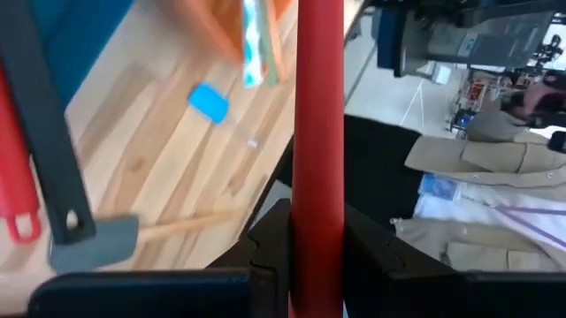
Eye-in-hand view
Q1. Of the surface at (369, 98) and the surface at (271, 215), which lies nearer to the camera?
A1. the surface at (271, 215)

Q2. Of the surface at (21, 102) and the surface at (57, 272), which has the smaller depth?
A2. the surface at (21, 102)

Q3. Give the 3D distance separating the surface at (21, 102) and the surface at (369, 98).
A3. 270.9 cm

